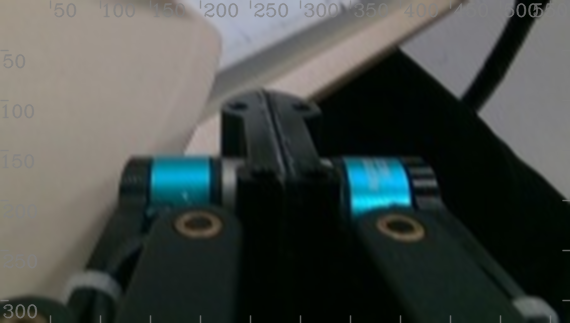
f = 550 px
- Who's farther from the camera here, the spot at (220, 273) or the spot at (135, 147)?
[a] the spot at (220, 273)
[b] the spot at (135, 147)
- [b]
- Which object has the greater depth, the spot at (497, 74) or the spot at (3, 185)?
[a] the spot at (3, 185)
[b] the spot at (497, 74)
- [b]
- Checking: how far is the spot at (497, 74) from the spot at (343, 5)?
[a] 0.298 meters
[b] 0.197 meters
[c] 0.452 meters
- [a]
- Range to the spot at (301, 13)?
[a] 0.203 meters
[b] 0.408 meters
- [a]
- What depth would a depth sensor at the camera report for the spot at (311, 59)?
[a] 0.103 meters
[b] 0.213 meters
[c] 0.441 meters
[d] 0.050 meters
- [b]
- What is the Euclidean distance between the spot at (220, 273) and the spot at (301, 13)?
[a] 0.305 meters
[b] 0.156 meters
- [b]
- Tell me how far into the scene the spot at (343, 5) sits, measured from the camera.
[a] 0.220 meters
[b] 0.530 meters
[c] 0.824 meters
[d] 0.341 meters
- [a]
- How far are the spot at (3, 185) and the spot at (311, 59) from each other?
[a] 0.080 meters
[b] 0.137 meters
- [b]
